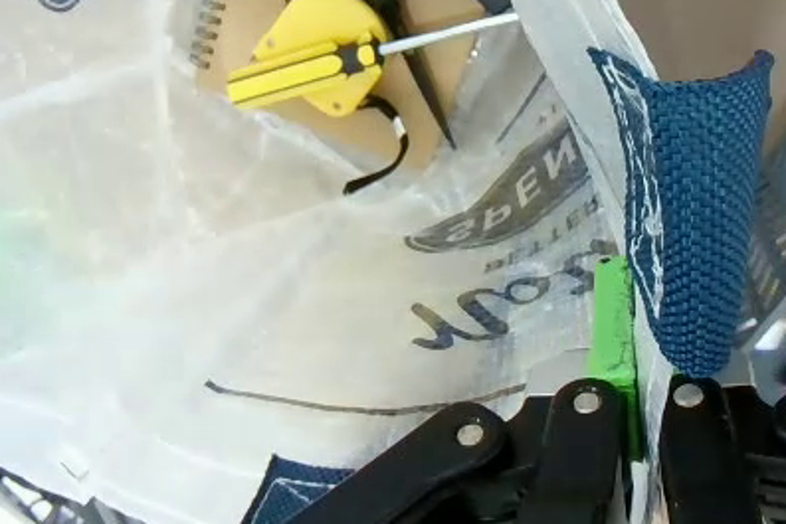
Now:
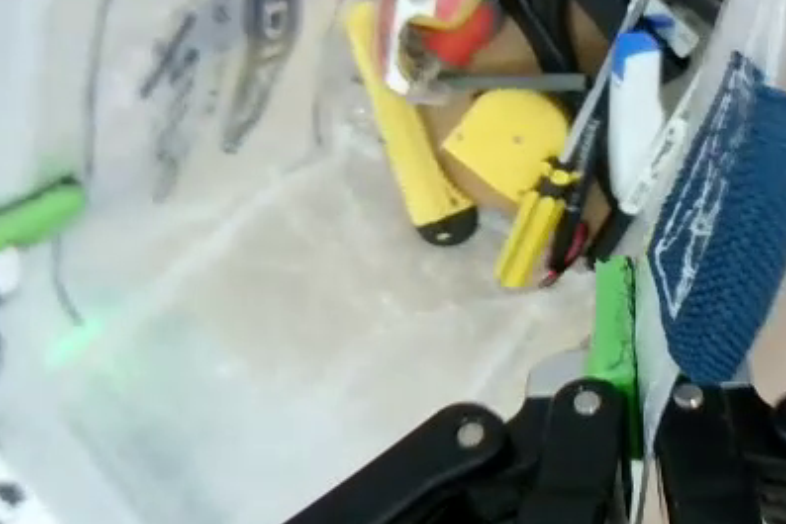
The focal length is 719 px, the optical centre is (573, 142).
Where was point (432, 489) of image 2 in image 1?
on the gripper
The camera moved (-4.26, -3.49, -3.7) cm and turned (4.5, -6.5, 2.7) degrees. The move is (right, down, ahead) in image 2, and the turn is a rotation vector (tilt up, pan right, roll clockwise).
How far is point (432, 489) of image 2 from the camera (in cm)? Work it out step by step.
Match in image 1: it moves with the camera, so can't triangulate
Depth by eye ~ 9.2 cm
